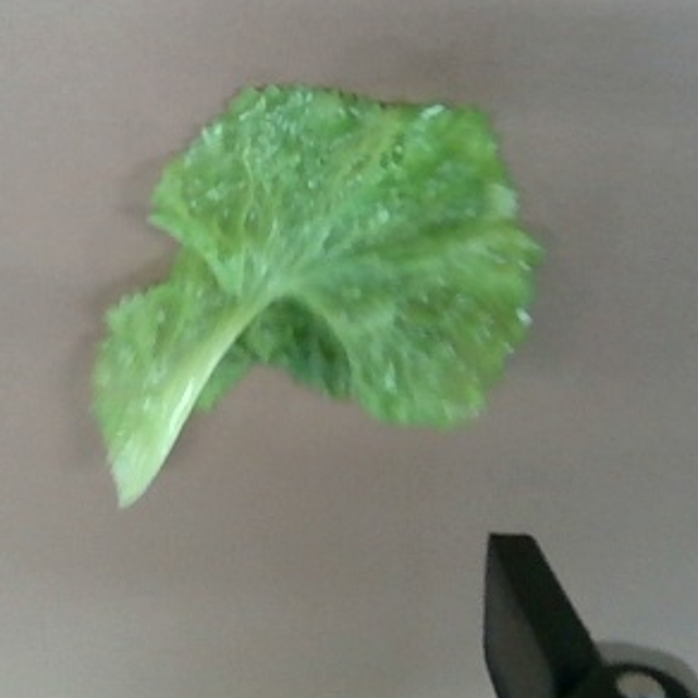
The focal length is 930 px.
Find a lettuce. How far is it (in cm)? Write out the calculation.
Pixel: (357, 256)
Endpoints: (108, 317), (514, 216)
Apparent span = sqrt((514 - 108)^2 + (317 - 216)^2) = 418 px
Actual span: about 14.3 cm
Depth = focal length * actual span / apparent span = 930 * 14.3 / 418 = 31.8 cm
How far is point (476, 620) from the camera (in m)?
0.379
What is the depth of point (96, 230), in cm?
31.9
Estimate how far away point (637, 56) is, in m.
0.305
